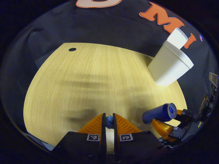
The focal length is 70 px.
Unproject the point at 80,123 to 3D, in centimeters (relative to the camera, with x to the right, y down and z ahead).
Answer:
(-9.0, 14.7, 17.7)

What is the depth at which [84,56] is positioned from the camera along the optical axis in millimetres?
375

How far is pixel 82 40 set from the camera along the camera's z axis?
42.2 cm

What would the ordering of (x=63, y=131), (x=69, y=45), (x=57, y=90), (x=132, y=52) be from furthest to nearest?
(x=132, y=52) → (x=69, y=45) → (x=57, y=90) → (x=63, y=131)

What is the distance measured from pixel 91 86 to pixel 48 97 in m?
0.180

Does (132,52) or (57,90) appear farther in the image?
(132,52)

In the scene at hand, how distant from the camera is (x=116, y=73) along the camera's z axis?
0.336 metres

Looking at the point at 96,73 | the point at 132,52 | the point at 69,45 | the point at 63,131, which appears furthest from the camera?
the point at 132,52

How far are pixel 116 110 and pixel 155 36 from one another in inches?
23.35

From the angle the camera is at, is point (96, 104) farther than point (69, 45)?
No

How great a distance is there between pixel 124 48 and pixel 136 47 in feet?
0.351

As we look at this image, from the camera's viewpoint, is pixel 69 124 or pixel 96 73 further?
pixel 96 73

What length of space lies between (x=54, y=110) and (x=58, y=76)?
162 millimetres

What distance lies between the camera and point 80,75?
0.959 ft

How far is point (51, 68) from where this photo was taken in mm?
275

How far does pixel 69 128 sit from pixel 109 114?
14.6cm

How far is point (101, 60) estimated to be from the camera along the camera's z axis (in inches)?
14.72

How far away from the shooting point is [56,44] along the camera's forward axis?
1.283 ft

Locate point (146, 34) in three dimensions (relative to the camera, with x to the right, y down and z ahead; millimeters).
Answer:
(264, -384, 357)

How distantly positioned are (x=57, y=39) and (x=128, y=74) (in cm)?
58.4

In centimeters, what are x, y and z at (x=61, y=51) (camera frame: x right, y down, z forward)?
(-30.2, -22.1, 35.4)

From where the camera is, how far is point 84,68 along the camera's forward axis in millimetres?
322

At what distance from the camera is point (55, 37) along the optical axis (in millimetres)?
325
